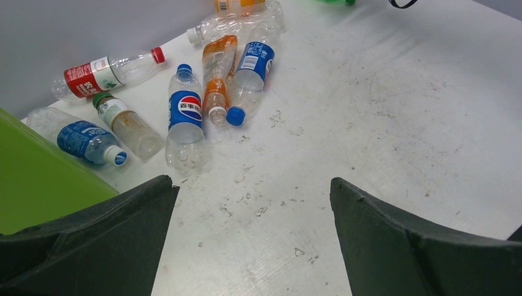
Moving the bottle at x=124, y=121 horizontally to reach the blue cap at x=236, y=114: right or left?
right

Is a gripper opening of 6.5 centimetres too small to fit around the bottle?
no

